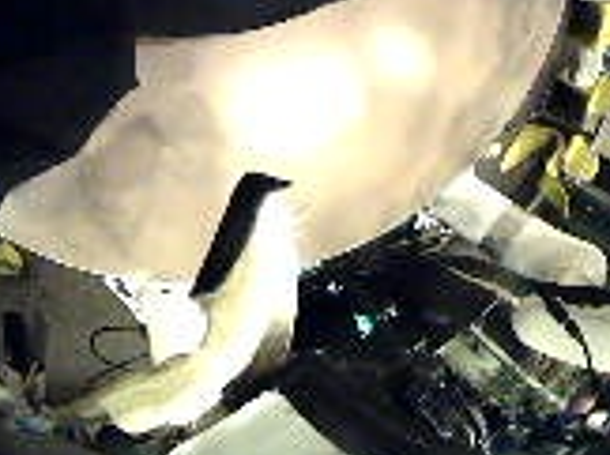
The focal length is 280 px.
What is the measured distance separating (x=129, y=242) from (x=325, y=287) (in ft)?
1.083

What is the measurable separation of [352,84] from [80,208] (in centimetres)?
21.9

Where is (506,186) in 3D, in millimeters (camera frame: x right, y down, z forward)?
(2167, -219, 2813)

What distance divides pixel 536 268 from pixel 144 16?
51.8 cm

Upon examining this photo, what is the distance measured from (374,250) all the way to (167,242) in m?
0.367

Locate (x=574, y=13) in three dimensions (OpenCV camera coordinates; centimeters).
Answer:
(263.5, -155.6, 147.3)

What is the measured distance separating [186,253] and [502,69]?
395 mm

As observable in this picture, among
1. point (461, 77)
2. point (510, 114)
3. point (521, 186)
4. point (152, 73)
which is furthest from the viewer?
point (521, 186)

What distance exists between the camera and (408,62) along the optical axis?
19.7 centimetres

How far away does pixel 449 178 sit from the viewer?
363mm

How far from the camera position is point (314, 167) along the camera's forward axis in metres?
0.237

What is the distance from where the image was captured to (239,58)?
144 mm

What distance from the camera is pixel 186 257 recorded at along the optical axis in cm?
25.7

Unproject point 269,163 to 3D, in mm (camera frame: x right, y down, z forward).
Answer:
(-27, -46, 214)

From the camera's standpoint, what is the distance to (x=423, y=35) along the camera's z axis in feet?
0.601

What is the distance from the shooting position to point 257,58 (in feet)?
0.488

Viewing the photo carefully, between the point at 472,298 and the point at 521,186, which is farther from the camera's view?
the point at 521,186

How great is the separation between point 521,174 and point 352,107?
3.643m

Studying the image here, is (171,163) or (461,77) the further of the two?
(461,77)

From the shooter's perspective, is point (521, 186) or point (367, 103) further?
point (521, 186)

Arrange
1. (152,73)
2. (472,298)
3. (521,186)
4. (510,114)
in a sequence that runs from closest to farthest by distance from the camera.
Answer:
(152,73), (510,114), (472,298), (521,186)

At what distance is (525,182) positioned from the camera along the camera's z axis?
3.049 meters

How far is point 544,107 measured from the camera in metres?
2.190
